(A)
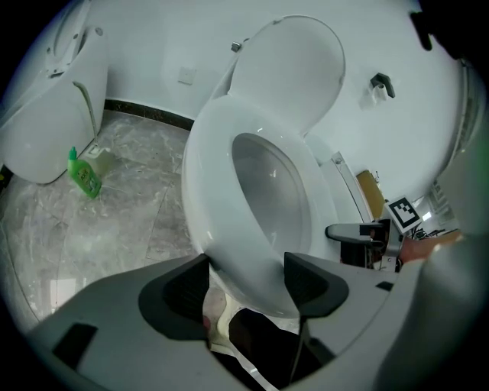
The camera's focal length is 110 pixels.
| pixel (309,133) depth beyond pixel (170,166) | 0.20m |
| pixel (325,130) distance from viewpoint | 0.68m |
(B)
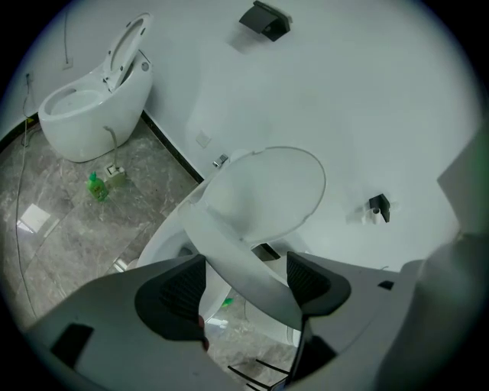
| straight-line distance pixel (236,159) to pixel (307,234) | 0.83m |
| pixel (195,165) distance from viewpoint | 0.83m |
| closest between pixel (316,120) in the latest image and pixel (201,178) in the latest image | Pixel (316,120) in the latest image |
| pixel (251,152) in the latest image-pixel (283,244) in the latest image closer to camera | Pixel (251,152) in the latest image |
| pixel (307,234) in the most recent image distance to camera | 0.84m |
